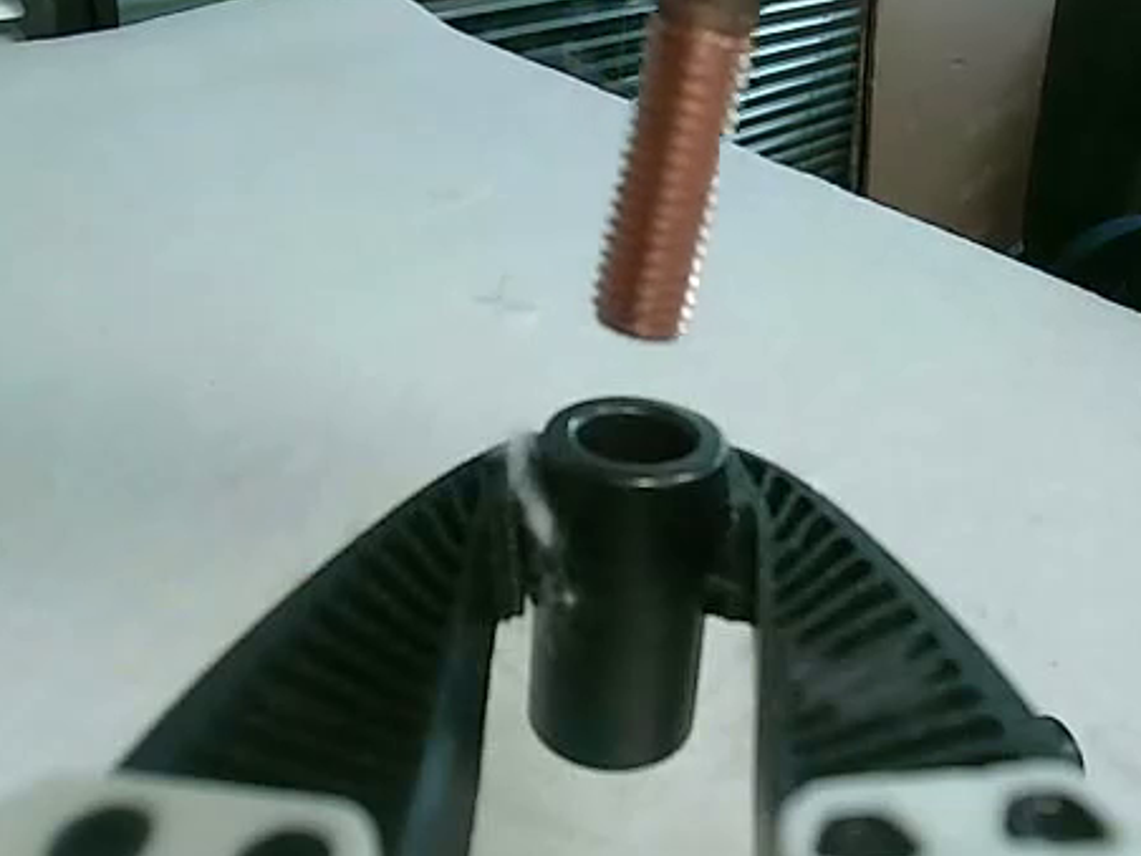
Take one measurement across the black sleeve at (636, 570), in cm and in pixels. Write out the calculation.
Physical span ~ 4.2 cm
Edges: (620, 396), (655, 763)
Span in the image = sqrt((655 - 620)**2 + (763 - 396)**2) = 369 px
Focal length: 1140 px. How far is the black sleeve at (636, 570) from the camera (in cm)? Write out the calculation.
Depth = focal length * physical span / span in the image = 1140 * 4.2 / 369 = 13.0 cm
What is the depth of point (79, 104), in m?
0.521
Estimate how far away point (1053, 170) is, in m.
1.811
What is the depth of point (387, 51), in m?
0.628
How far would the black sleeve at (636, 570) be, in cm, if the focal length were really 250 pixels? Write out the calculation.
Depth = focal length * physical span / span in the image = 250 * 4.2 / 369 = 2.8 cm
